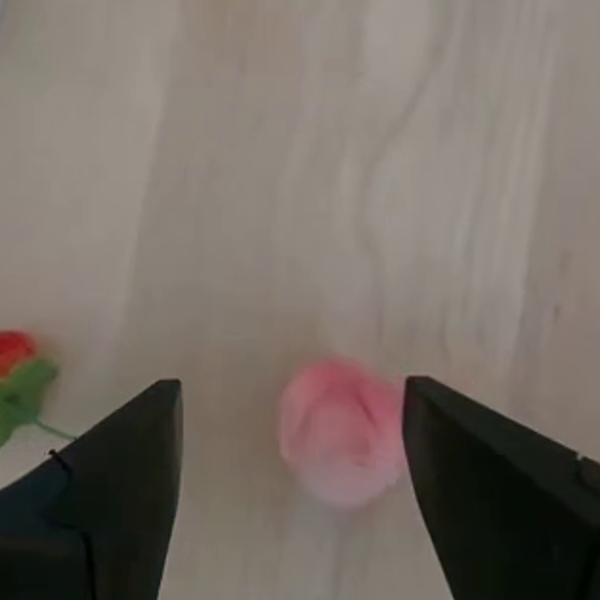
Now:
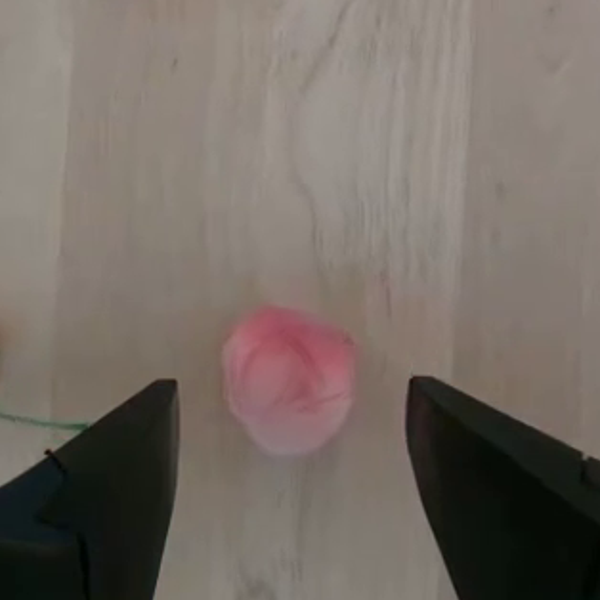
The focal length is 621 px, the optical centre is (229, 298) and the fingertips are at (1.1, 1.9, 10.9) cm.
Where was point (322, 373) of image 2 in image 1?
[378, 429]
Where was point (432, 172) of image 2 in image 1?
[498, 241]
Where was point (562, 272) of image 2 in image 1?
out of view
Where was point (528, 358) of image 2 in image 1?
[581, 433]
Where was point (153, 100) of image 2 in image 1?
[236, 146]
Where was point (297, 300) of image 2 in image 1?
[357, 354]
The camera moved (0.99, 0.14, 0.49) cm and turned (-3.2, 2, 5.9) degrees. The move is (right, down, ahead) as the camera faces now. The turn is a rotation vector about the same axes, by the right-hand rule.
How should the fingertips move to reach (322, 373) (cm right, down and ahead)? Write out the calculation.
Match in image 1: (378, 429)
Lens distortion: small
Without the rotation = (378, 429) rotated by (3.2, -2, -5.9) degrees = (365, 378)
Shift in x = 365 - 322 = 43 px
Pixels from centre = 365 - 229 = 136 px
Depth = (focal length · move right - pixels from centre · move ahead) / shift = (621 · 0.99 - 136 · 0.49) / 43 = (614.79 - 66.64) / 43 = 548.15 / 43 = 12.7 cm
Right of the camera = (x - centre x) · depth / focal length = (322 - 229) · 12.7 / 621 = 1.9 cm
Down from the camera = (y - centre y) · depth / focal length = (373 - 298) · 12.7 / 621 = 1.5 cm
From the fingertips = (right, down, depth) - fingertips = (1.9, 1.5, 12.7) - (1.1, 1.9, 10.9) = (0.8, -0.4, 1.8) cm
Between the fingers? no
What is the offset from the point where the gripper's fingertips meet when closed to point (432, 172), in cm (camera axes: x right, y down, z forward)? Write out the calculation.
Match in image 1: (498, 241)
Lens distortion: small
Without the rotation = (498, 241) rotated by (3.2, -2, -5.9) degrees = (466, 181)
Shift in x = 466 - 432 = 34 px
Pixels from centre = 466 - 229 = 237 px
Depth = (focal length · move right - pixels from centre · move ahead) / shift = (621 · 0.99 - 237 · 0.49) / 34 = (614.79 - 116.13) / 34 = 498.66 / 34 = 14.7 cm
Right of the camera = (x - centre x) · depth / focal length = (432 - 229) · 14.7 / 621 = 4.8 cm
Down from the camera = (y - centre y) · depth / focal length = (172 - 298) · 14.7 / 621 = -3.0 cm
From the fingertips = (right, down, depth) - fingertips = (4.8, -3.0, 14.7) - (1.1, 1.9, 10.9) = (3.7, -4.9, 3.8) cm
Between the fingers? no
